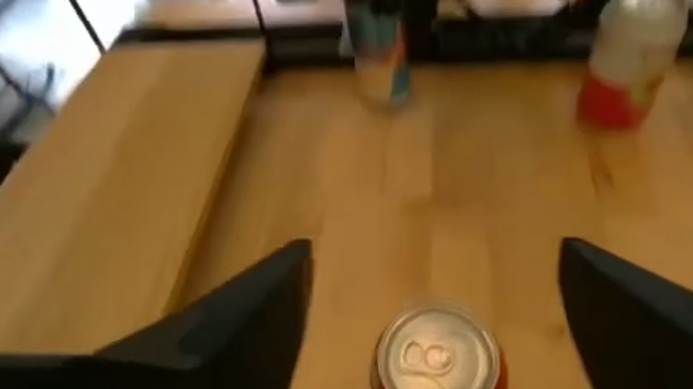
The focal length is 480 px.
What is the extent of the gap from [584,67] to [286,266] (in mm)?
506

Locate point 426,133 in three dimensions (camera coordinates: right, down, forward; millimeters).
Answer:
(79, -60, 469)

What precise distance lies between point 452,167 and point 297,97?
19.4cm

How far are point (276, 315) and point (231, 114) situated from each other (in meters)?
0.399

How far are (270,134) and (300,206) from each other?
0.333ft

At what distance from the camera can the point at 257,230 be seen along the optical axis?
1.400 ft

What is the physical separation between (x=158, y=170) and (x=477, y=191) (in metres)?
0.276

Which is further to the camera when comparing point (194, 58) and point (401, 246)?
point (194, 58)

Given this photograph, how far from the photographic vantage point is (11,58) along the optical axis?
2.271 metres

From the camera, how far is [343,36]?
1.814 ft

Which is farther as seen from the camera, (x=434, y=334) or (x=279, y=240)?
(x=279, y=240)

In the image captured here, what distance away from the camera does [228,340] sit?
0.066 metres

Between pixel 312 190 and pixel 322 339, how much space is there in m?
0.141

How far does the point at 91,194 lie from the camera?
0.421 meters

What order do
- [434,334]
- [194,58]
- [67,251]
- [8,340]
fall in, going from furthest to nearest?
[194,58] → [67,251] → [8,340] → [434,334]

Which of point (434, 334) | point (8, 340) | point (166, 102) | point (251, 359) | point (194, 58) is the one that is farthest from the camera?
point (194, 58)

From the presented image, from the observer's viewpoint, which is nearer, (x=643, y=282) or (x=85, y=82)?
(x=643, y=282)

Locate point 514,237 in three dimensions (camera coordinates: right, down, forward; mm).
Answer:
(137, 35, 383)

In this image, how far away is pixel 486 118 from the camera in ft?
1.537

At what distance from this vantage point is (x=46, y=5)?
2544 mm

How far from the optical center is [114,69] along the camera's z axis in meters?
0.534

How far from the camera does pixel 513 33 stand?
1.657 ft

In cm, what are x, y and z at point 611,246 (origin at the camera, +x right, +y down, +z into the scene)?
(20.8, 4.1, 36.5)
